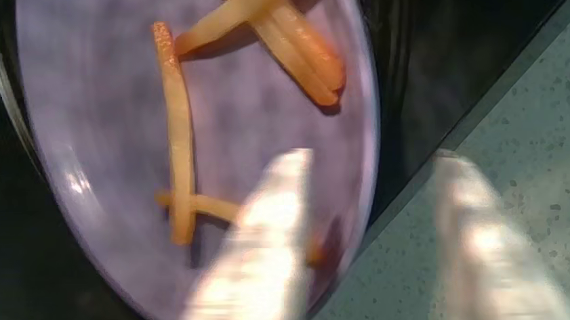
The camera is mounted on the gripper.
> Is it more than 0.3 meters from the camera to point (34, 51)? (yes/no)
No
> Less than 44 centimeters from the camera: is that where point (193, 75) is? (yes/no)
Yes
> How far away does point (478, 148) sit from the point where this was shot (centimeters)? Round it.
I'd say 18 centimeters.
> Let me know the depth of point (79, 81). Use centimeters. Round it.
The depth is 21 centimeters.
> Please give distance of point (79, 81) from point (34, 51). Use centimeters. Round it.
I'd say 2 centimeters.
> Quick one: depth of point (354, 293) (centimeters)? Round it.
Somewhere near 23 centimeters.
